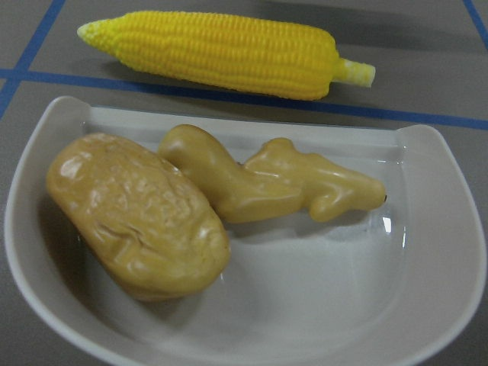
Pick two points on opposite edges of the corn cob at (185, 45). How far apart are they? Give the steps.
Physical span ≈ 20.9 cm
Edges: (78, 30), (374, 72)
Span in pixels = √((374 − 78)² + (72 − 30)²) = 299 px
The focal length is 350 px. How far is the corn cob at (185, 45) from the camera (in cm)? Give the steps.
Distance from the camera = focal length × physical span / span in pixels = 350 × 20.9 / 299 = 24.5 cm
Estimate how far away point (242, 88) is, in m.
0.244
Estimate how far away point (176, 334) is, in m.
0.175
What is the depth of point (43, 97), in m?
0.247
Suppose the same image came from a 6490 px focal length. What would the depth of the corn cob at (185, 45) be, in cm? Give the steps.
Distance from the camera = focal length × physical span / span in pixels = 6490 × 20.9 / 299 = 453.6 cm
